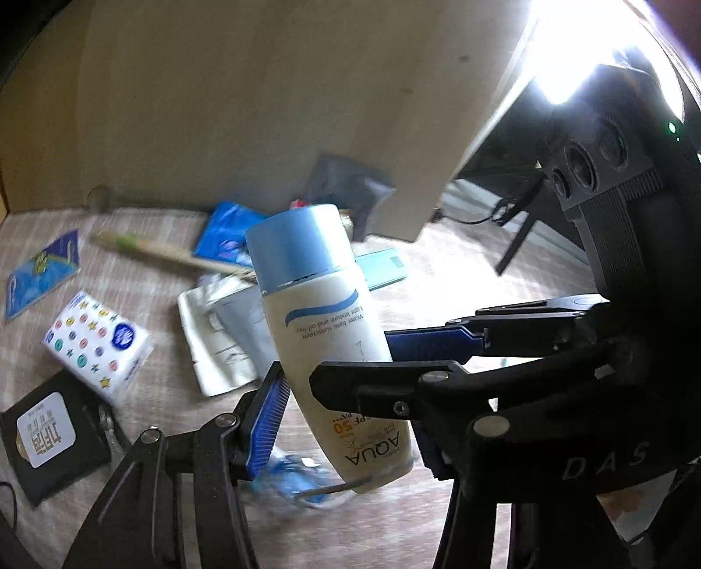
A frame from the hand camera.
depth of the spot at pixel column 423, row 126 ... 19.3 centimeters
d(the spot at pixel column 454, row 261, the spot at pixel column 337, row 351) ... 26.3 centimeters
further back: the spot at pixel column 153, row 433 or the spot at pixel column 141, row 201 ... The spot at pixel column 141, row 201
farther one between the spot at pixel column 359, row 389 and the spot at pixel column 454, row 261 ... The spot at pixel column 454, row 261
viewer distance to the spot at pixel column 367, row 115 ... 18.1 centimeters
the spot at pixel column 337, row 351 camera distance ... 9.9 centimeters
